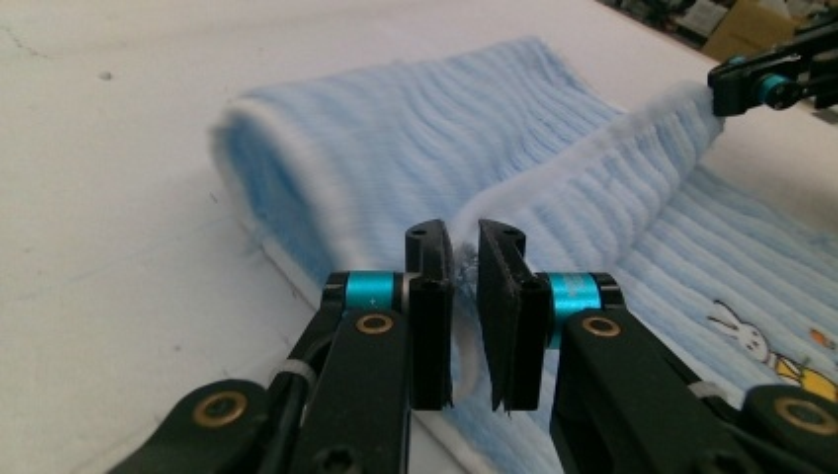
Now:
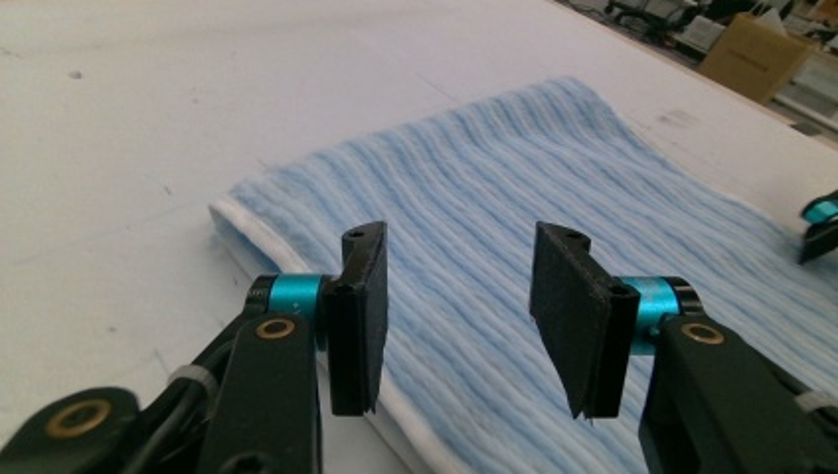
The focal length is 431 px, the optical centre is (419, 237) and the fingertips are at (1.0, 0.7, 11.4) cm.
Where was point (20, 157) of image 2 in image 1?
[64, 166]
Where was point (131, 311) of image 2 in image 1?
[193, 327]
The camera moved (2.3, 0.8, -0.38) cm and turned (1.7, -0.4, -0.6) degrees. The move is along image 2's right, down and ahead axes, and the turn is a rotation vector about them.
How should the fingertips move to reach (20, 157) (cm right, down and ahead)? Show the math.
Same point in image 1: (64, 166)
Lens distortion: small
With the camera's turn undone = (64, 166) rotated by (-1.7, 0.4, 0.6) degrees = (71, 176)
Parallax in x = 71 - 20 = 51 px
Pixels from centre = 71 - 419 = -348 px
Depth = (focal length * move right - pixels from centre * move ahead) / parallax = (431 * 2.3 - (-348) * (-0.38)) / 51 = (991.3 - 132.24) / 51 = 859.06 / 51 = 16.8 cm
Right of the camera ≈ -15.7 cm
Down from the camera ≈ -3.2 cm
From the fingertips = (right, down, depth) - fingertips = (-15.7, -3.2, 16.8) - (1.0, 0.7, 11.4) = (-16.7, -3.9, 5.4) cm
Would the fingertips close on that exact spot? no
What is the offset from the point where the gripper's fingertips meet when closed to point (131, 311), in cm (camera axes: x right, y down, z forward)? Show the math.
Same point in image 1: (193, 327)
Lens distortion: small
With the camera's turn undone = (193, 327) rotated by (-1.7, 0.4, 0.6) degrees = (194, 338)
Parallax in x = 194 - 131 = 63 px
Pixels from centre = 194 - 419 = -225 px
Depth = (focal length * move right - pixels from centre * move ahead) / parallax = (431 * 2.3 - (-225) * (-0.38)) / 63 = (991.3 - 85.5) / 63 = 905.8 / 63 = 14.4 cm
Right of the camera = (x - centre x) * depth / focal length = (131 - 419) * 14.4 / 431 = -9.6 cm
Down from the camera = (y - centre y) * depth / focal length = (311 - 237) * 14.4 / 431 = 2.5 cm
From the fingertips = (right, down, depth) - fingertips = (-9.6, 2.5, 14.4) - (1.0, 0.7, 11.4) = (-10.6, 1.8, 3.0) cm
Would the fingertips close on that exact spot? no
